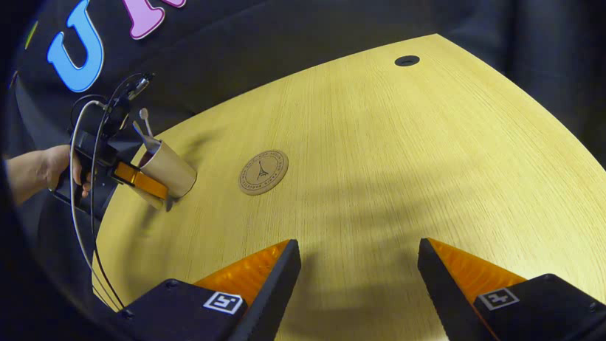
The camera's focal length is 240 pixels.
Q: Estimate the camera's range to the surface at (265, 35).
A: 46.8cm
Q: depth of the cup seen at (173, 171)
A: 39.1cm
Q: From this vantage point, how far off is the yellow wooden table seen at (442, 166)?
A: 22.5cm
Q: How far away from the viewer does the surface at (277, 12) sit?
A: 41.4cm
